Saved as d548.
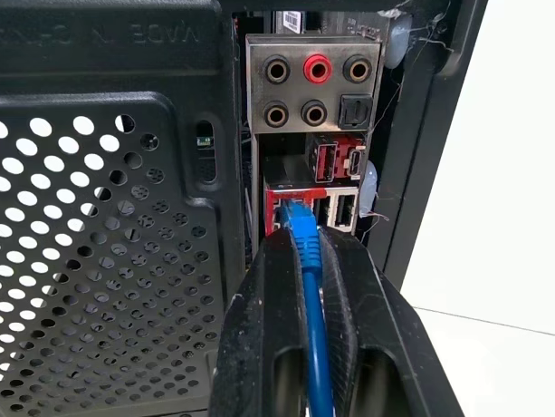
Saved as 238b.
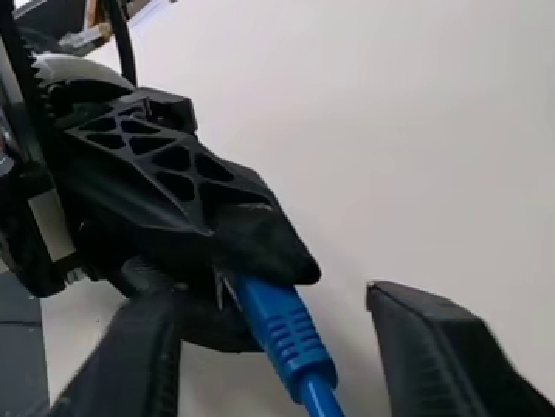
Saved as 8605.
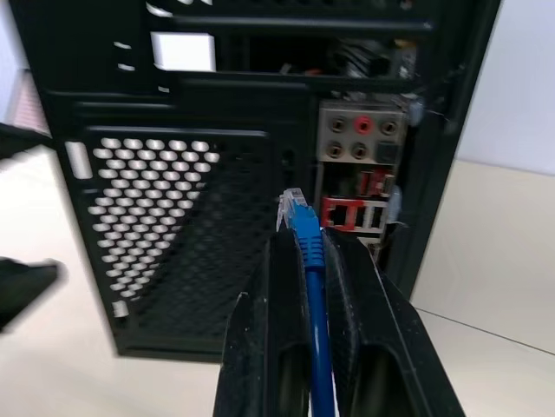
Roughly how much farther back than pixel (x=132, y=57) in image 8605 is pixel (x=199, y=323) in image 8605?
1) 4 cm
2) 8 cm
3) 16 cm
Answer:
2
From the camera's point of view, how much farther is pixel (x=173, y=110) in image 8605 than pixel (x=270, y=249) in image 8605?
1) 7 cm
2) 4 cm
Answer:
1
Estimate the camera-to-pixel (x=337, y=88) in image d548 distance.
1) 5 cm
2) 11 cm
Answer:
2
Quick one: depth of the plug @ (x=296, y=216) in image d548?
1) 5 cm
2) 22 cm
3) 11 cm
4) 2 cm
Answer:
3
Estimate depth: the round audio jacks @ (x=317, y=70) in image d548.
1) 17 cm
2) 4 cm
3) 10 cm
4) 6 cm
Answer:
3
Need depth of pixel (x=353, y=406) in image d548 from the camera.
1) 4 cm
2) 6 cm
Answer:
2
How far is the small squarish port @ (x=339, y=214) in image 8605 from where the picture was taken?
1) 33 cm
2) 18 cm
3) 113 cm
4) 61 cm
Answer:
2
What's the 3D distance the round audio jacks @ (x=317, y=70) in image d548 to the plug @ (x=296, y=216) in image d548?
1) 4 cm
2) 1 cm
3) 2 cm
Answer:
1
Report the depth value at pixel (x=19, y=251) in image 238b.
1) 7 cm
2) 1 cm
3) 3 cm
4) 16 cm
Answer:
4
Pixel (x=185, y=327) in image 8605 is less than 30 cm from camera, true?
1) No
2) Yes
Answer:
2
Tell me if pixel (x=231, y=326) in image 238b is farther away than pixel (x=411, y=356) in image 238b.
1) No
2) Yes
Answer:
2
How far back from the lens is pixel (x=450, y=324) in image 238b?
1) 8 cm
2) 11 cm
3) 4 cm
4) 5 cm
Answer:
1
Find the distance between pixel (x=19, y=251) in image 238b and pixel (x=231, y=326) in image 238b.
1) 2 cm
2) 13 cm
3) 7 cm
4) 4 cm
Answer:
3
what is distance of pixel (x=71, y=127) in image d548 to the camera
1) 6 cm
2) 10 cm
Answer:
2
